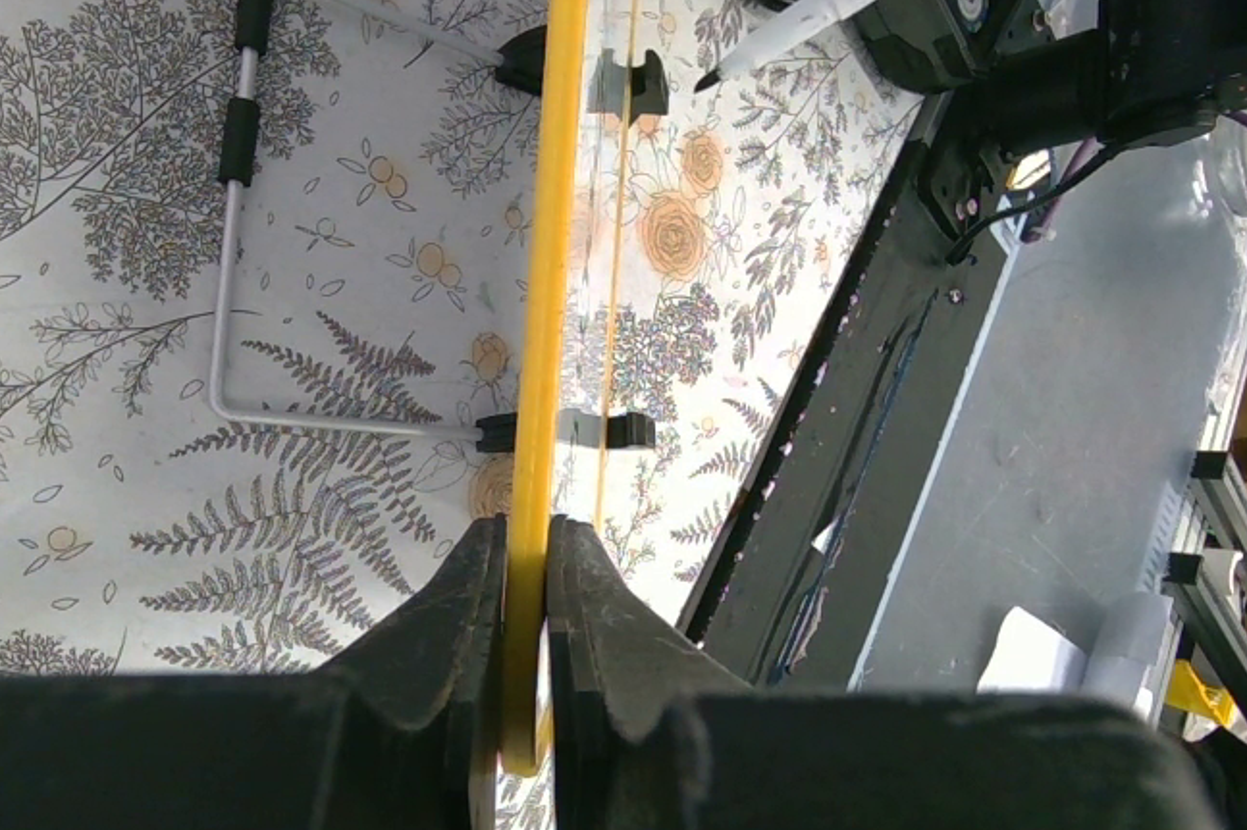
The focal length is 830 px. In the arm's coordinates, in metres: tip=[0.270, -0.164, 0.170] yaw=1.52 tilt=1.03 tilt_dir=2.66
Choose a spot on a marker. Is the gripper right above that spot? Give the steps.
Marker: pixel (796, 18)
Spot straight below the gripper: (274, 497)
Offset right in the image: about 0.071 m
Offset up in the image: about 0.116 m
Image right, in the arm's axes = (cos(yaw), sin(yaw)) = (cos(1.52), sin(1.52)) = (0.051, 0.999)
Image up, in the arm's axes = (-sin(yaw), cos(yaw)) = (-0.999, 0.051)
Move = offset right * image right + offset up * image up = 0.071 * (0.051, 0.999) + 0.116 * (-0.999, 0.051) = (-0.112, 0.077) m
Target = tip + move = (0.270, -0.164) + (-0.112, 0.077) = (0.158, -0.087) m
Length of the move = sqrt((-0.112)^2 + 0.077^2) = 0.136 m
Lined up (within 0.02 m)? 0.136 >= 0.02, so no
